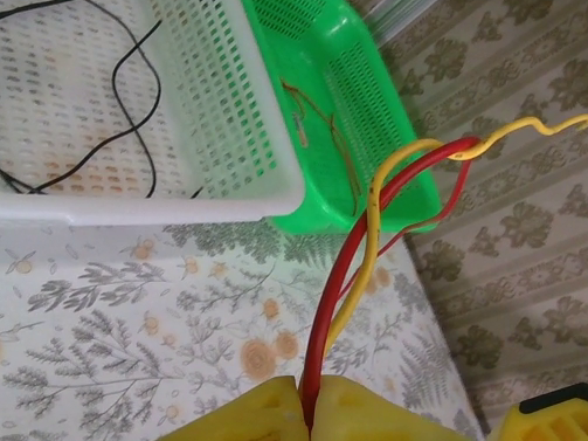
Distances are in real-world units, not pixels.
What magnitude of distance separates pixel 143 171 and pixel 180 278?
0.335ft

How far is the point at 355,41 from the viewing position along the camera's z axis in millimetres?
681

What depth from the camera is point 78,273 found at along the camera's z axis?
33.8 centimetres

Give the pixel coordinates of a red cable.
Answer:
(334, 294)

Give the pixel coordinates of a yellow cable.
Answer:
(368, 248)

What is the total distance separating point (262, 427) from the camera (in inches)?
2.83

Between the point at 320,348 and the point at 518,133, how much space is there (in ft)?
2.124

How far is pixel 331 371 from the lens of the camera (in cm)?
47.1

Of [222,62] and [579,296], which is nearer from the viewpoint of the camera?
[222,62]

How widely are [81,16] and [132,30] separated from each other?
0.052 metres

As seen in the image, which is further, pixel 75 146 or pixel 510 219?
pixel 510 219

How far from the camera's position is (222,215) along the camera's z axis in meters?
0.316

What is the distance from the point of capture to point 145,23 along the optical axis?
0.491 meters

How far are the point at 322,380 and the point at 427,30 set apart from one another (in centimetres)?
74.9

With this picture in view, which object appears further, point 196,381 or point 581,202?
point 581,202

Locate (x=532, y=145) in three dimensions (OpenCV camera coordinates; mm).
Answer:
(330, -103, 623)

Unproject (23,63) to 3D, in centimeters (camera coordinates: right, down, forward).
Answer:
(-22.0, -12.7, 37.6)

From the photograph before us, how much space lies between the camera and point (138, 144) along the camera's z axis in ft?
1.376

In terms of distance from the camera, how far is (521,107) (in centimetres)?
63.2
